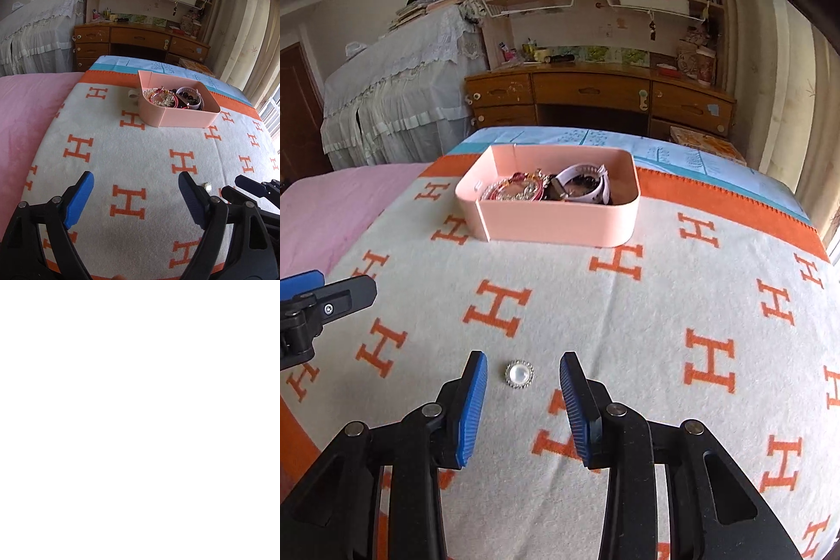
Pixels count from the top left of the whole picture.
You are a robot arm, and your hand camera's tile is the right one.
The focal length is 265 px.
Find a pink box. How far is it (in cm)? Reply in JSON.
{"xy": [554, 224], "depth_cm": 22.7}
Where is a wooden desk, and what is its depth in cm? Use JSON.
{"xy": [597, 100], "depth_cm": 81.7}
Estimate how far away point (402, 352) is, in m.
0.20
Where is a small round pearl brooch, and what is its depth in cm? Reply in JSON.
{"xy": [520, 374], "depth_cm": 17.4}
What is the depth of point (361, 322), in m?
0.23
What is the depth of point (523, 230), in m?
0.24
